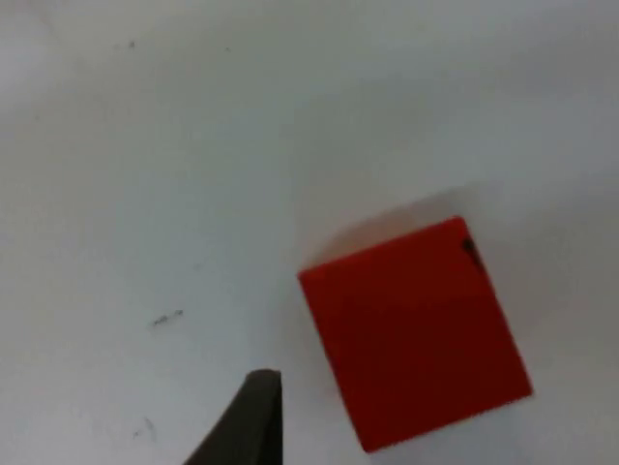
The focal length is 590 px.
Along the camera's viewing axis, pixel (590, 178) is 21 centimeters out.
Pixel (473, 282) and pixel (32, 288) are 15 centimeters apart.
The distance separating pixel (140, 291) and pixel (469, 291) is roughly 11 centimeters.
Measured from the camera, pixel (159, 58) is 21 centimeters away.
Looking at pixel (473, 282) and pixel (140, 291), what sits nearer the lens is pixel (473, 282).
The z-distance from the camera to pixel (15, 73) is 21 centimeters.
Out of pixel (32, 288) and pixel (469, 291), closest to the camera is pixel (469, 291).
